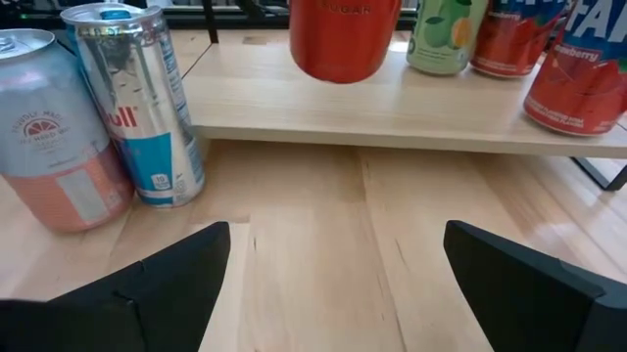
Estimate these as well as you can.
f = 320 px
Q: To bring the camera into contact with one of the pink can at pixel (59,147) or the green can at pixel (442,35), which needs more travel?
A: the green can
Q: Which side should I shove the pink can at pixel (59,147) from, right or left, so it slides out of the frame across the more distant side edge?
A: left
Q: Packing a shelf left to right in the order shown in the photo, does the green can at pixel (442,35) go in before or after the pink can at pixel (59,147)?
A: after
Q: If you spun the picture half a turn, which of the slim blue-and-silver can at pixel (142,108) or the green can at pixel (442,35) would sit higher in the frame?
A: the slim blue-and-silver can
Q: If the camera focused exactly on the slim blue-and-silver can at pixel (142,108), would the green can at pixel (442,35) be blurred because it lies behind the focus or in front of the focus?
A: behind the focus
